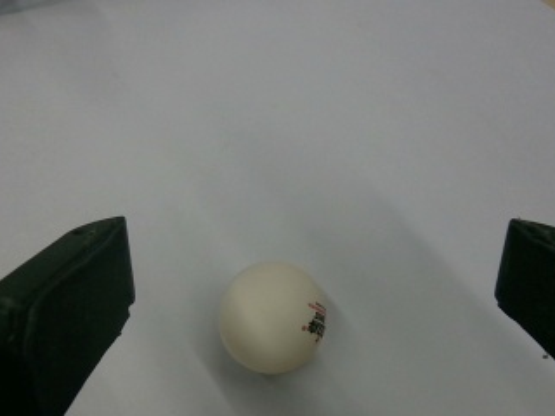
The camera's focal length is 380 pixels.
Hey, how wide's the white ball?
I'd say 3.7 centimetres.
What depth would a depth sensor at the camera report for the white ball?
Roughly 12.5 centimetres from the viewpoint.
